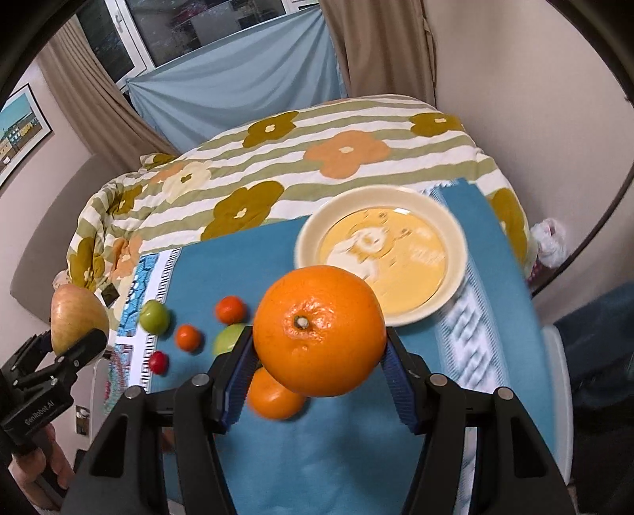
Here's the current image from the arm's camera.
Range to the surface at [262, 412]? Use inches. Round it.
8
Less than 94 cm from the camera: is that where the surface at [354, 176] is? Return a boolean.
True
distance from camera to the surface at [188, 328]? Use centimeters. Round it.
27
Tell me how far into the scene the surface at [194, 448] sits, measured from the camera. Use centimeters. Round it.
4
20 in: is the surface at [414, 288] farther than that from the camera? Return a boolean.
False
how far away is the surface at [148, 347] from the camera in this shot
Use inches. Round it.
12
